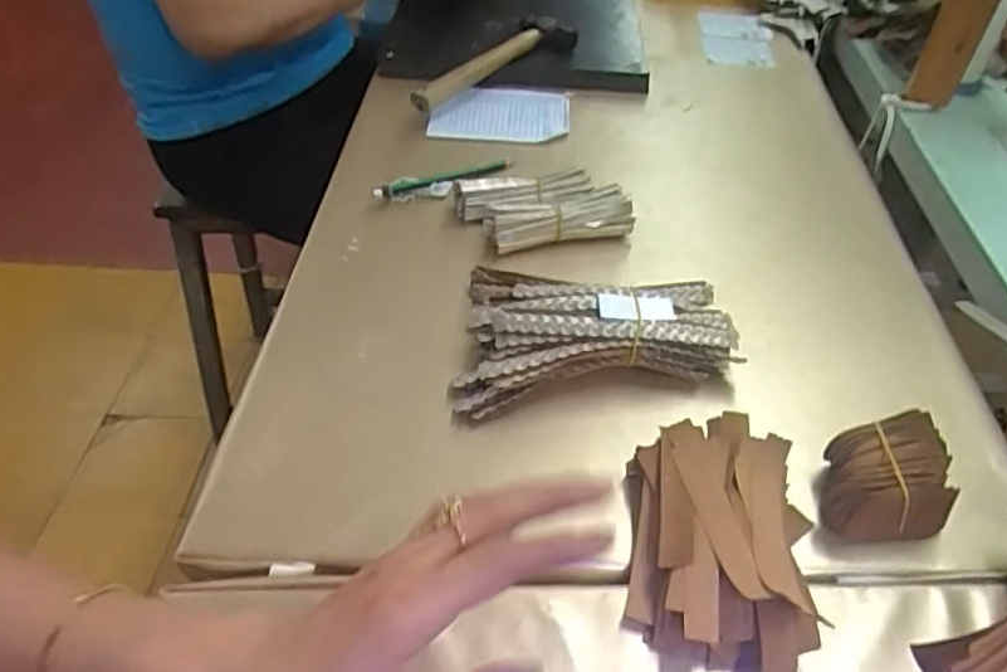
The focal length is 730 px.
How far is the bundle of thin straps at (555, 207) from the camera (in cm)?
61.6
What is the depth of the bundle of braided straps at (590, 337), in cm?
52.4
